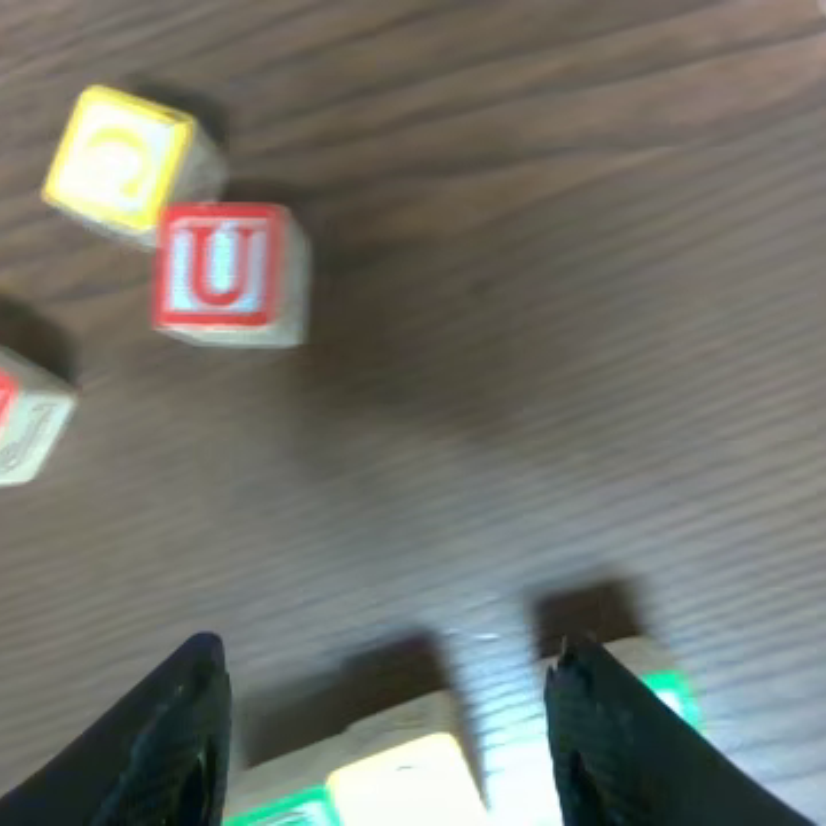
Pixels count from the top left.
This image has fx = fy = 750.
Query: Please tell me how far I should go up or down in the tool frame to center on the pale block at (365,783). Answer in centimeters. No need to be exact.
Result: 8 down
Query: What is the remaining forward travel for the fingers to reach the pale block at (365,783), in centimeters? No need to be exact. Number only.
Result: 4
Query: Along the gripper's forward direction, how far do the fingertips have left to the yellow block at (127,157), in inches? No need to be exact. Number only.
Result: 5
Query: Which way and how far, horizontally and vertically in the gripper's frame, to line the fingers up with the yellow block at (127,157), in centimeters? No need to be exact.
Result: 6 left; 5 up
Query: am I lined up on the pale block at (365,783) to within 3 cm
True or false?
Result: False.
